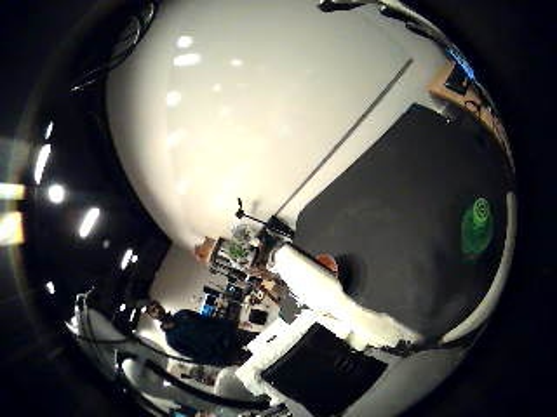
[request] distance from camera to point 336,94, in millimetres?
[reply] Approximately 517 millimetres
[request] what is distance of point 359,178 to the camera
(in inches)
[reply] Approximately 25.1 inches
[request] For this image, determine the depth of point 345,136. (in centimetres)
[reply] Approximately 68.7 centimetres
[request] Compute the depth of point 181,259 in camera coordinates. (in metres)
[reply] Approximately 5.181 metres
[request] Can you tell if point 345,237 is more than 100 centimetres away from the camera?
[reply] No
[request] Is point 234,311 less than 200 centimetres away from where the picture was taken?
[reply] No
